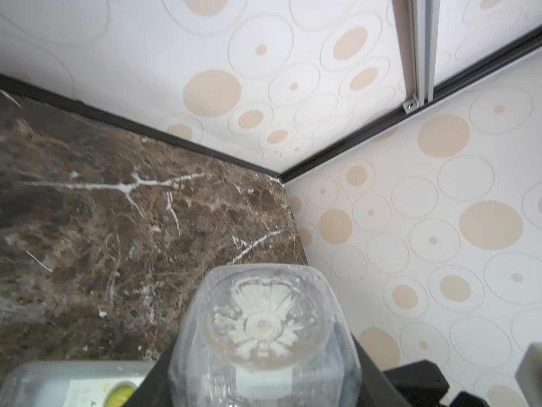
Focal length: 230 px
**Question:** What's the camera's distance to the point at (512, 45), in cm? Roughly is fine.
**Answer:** 51 cm

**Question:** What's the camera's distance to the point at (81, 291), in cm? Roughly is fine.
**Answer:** 23 cm

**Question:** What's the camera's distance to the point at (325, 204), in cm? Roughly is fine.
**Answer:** 74 cm

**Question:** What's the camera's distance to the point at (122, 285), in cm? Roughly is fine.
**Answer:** 26 cm

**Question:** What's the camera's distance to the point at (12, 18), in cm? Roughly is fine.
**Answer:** 22 cm

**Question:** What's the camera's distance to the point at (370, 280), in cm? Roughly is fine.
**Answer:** 66 cm

